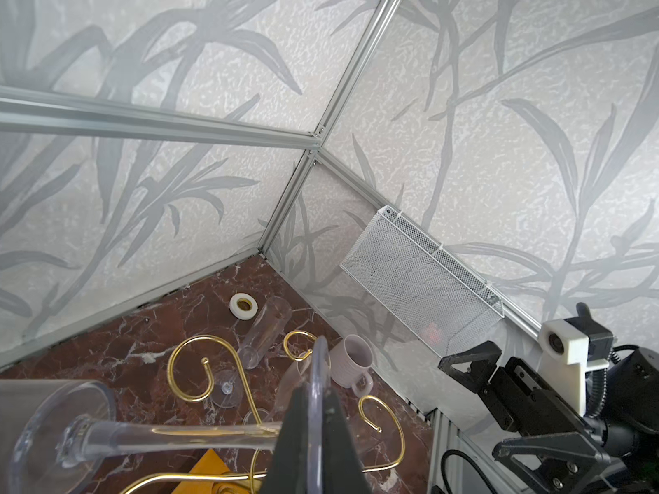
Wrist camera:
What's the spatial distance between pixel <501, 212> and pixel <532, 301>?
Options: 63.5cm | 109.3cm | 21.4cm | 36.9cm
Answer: 21.4cm
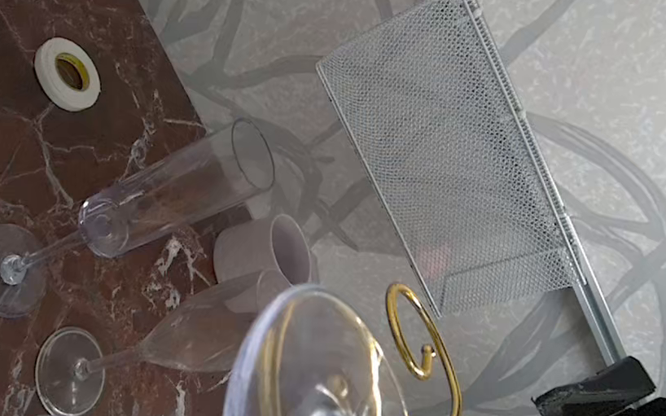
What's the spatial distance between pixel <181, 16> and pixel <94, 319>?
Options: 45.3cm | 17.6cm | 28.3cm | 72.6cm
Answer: 45.3cm
